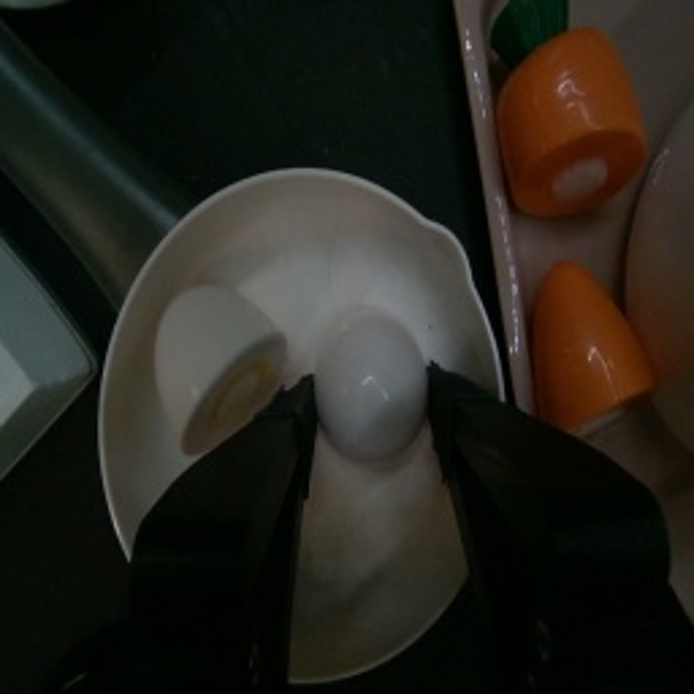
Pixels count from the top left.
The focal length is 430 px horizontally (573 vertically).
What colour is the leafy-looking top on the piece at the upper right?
It is green.
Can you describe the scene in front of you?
A white bowl-like container with two pale, egg-like pieces in it sits on a dark surface, with my black gripper jaws reaching into it. To the right is a light pinkish tray holding two orange pieces that look like parts of a toy carrot, and part of a pale rounded object. A dark bar-like shape and the corner of a pale grey object are on the left.
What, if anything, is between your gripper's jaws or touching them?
A smooth, white, egg-shaped object is between my jaws, and they appear to be touching it.
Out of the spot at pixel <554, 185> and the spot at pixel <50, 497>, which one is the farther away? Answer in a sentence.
I think the spot at pixel <50, 497>.
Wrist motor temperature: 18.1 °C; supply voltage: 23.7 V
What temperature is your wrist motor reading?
18.1 °C
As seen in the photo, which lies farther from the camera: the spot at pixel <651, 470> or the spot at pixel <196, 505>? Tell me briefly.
The spot at pixel <651, 470>, by depth.
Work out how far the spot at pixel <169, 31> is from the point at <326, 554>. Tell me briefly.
0.144 meters or so.
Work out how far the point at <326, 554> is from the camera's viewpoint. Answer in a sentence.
The camera is 0.147 meters from the point at <326, 554>.
